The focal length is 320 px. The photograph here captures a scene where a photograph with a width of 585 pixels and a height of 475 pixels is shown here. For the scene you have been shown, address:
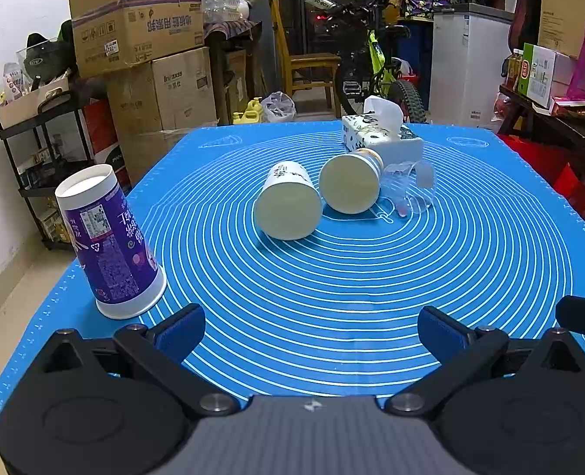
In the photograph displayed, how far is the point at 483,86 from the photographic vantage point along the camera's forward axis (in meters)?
1.22

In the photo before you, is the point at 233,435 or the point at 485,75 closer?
the point at 233,435

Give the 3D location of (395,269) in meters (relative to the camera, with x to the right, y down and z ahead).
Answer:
(0.097, 0.031, 0.296)

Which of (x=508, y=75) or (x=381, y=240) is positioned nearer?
(x=381, y=240)

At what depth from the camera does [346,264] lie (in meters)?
0.31

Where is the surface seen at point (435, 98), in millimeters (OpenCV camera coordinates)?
(864, -846, 1713)

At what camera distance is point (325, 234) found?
0.35 metres

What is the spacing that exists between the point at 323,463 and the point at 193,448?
0.074ft

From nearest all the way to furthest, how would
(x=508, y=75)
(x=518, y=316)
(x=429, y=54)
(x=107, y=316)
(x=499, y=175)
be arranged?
(x=518, y=316) → (x=107, y=316) → (x=499, y=175) → (x=508, y=75) → (x=429, y=54)

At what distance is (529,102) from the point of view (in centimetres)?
85.6

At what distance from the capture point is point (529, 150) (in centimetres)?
88.9

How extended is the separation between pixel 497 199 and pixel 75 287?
53.8 cm

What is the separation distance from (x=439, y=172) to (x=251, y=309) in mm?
352

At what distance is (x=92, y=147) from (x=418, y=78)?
198.2 cm

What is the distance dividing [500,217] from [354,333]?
0.844 feet

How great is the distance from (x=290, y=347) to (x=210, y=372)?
0.06 meters

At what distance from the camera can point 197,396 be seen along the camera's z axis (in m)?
0.06

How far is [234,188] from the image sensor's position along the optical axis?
0.45m

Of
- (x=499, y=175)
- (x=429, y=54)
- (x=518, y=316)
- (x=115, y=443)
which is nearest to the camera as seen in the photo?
(x=115, y=443)

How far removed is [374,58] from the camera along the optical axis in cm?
129.6

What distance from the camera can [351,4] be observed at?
3.845 feet

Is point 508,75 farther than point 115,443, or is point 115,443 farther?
point 508,75

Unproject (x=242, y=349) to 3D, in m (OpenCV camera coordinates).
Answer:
(-0.039, 0.086, 0.238)
